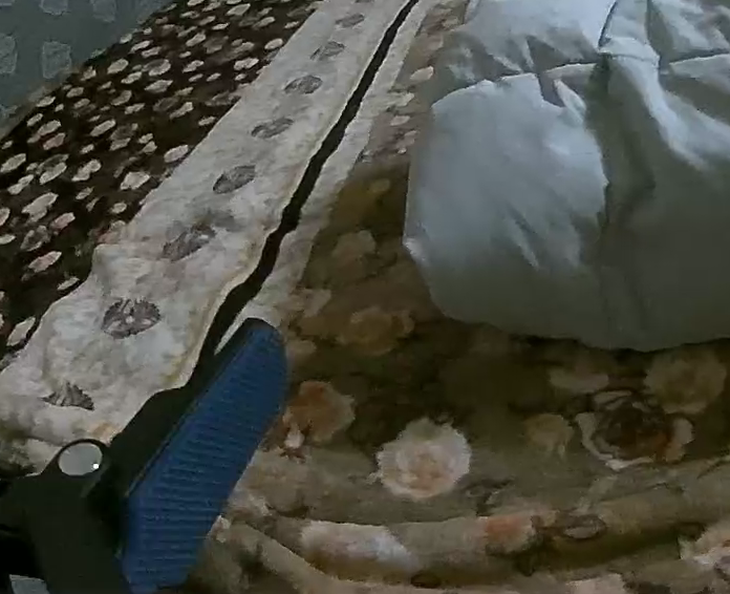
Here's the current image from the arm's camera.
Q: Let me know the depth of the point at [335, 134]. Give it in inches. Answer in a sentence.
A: Along the camera's viewing axis, the point at [335, 134] is 23.8 inches out.
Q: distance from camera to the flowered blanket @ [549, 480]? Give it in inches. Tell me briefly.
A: The depth of the flowered blanket @ [549, 480] is 10.8 inches.
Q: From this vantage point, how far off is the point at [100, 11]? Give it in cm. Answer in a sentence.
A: The z-distance from the camera to the point at [100, 11] is 111.8 centimeters.
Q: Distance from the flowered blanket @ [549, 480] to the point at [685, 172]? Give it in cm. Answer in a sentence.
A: In the real scene, the point at [685, 172] and the flowered blanket @ [549, 480] are separated by 15.1 centimeters, point to point.
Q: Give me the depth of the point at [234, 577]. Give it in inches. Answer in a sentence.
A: From the viewpoint of this photo, the point at [234, 577] is 10.0 inches away.
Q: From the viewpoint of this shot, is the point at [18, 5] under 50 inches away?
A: Yes
